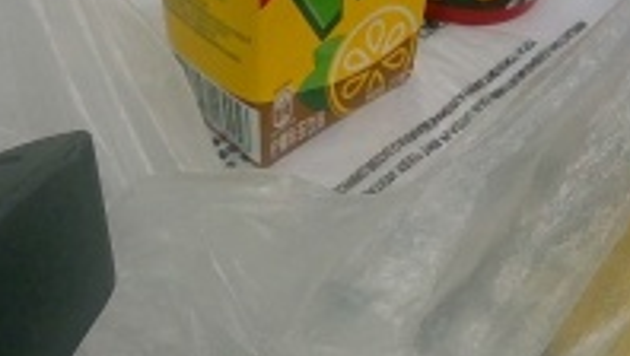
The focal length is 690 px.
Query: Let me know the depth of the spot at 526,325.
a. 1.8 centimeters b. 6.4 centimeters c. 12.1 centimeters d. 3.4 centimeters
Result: c
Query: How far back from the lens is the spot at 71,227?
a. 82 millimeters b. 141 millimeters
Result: a
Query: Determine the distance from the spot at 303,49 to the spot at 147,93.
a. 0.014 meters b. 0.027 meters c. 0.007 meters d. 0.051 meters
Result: d
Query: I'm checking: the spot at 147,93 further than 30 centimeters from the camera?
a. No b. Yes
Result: a
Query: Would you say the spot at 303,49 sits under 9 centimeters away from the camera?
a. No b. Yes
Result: a
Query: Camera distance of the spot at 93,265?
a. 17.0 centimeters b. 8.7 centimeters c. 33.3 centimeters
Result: b
